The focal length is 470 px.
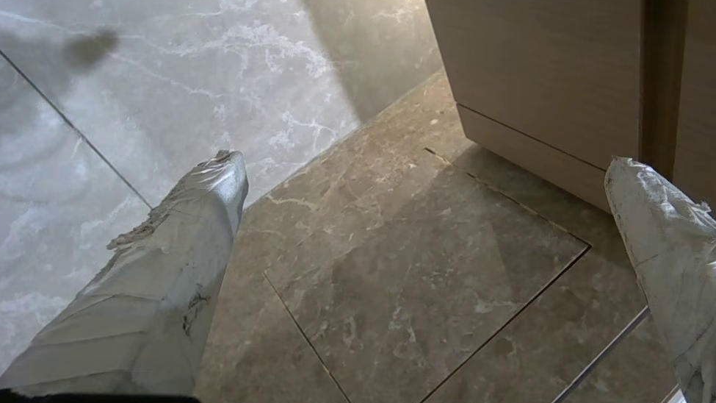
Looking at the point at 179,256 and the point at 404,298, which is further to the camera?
the point at 404,298

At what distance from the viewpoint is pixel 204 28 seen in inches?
24.87

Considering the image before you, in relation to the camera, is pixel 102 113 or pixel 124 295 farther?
pixel 102 113

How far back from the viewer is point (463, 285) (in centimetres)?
52.3

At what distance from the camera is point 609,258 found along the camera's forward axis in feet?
1.56

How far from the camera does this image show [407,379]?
1.560 ft

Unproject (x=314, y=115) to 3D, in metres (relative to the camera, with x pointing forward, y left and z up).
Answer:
(0.771, 0.069, 0.139)

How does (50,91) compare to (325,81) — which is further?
(325,81)

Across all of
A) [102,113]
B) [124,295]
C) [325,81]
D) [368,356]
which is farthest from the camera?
[325,81]

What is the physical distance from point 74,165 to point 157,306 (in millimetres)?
649

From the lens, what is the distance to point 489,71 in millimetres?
517

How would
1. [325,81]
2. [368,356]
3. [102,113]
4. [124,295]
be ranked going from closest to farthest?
1. [124,295]
2. [368,356]
3. [102,113]
4. [325,81]

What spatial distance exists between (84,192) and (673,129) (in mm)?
681

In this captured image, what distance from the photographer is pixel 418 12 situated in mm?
788

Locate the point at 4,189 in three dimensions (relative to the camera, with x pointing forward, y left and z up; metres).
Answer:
(0.601, 0.430, 0.015)

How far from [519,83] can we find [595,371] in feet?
0.95

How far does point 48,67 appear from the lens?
22.36 inches

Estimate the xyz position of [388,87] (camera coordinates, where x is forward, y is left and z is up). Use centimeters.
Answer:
(82.0, -5.3, 19.9)

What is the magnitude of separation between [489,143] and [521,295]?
21.8cm

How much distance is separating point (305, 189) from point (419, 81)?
0.29 meters

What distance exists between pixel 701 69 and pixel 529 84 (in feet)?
0.58

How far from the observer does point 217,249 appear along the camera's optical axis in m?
0.10

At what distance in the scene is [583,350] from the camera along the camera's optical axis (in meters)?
0.42
